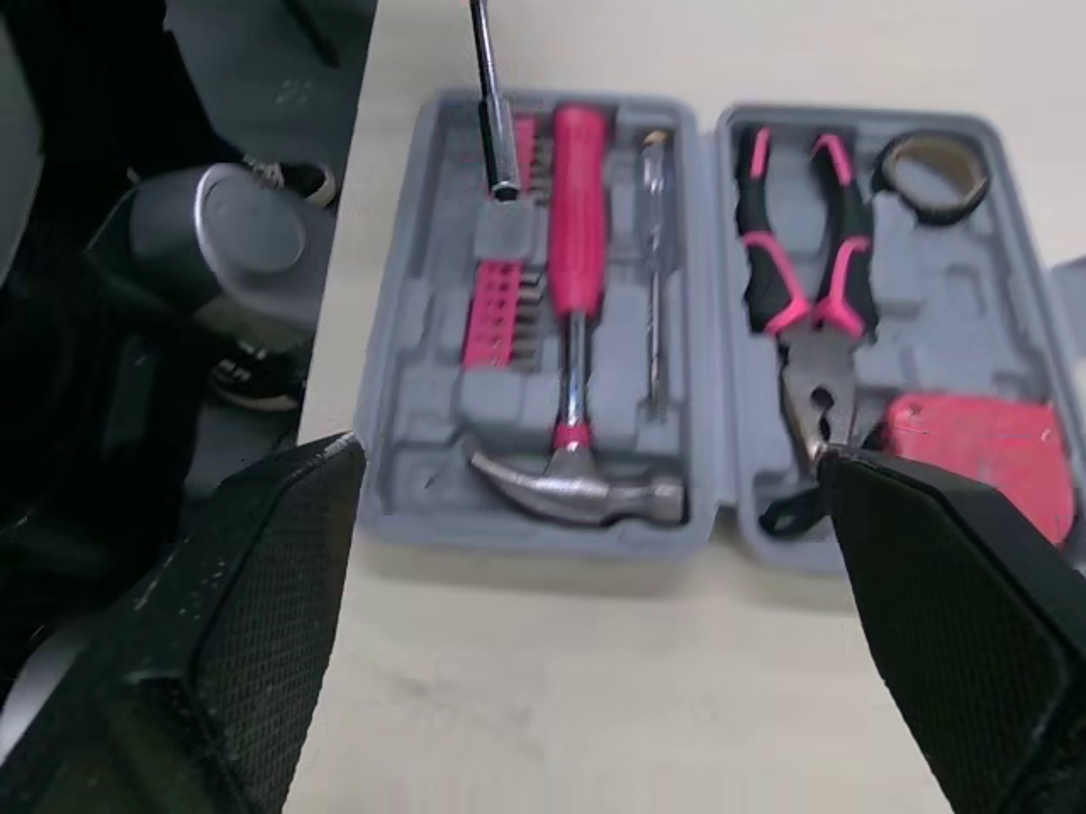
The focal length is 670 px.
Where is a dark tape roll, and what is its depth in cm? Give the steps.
Position in the image: (944, 153)
Edges: (889, 144), (978, 206)
Span in pixels = √((978 - 889)² + (206 - 144)²) = 108 px
True span ≈ 4.4 cm
Depth = focal length × true span / span in pixels = 670 × 4.4 / 108 = 27.3 cm
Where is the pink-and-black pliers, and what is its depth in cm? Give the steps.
Position in the image: (820, 331)
Edges: (745, 298), (870, 286)
Span in pixels = √((870 - 745)² + (298 - 286)²) = 126 px
True span ≈ 4.7 cm
Depth = focal length × true span / span in pixels = 670 × 4.7 / 126 = 25.0 cm
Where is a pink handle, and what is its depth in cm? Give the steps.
Position in the image: (579, 221)
Edges: (552, 211), (605, 213)
Span in pixels = √((605 - 552)² + (213 - 211)²) = 53 px
True span ≈ 2.1 cm
Depth = focal length × true span / span in pixels = 670 × 2.1 / 53 = 26.5 cm
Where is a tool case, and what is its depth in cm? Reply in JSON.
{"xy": [978, 323], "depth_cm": 24.9}
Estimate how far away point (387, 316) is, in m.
0.245
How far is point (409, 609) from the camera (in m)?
0.217
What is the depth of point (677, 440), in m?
0.229
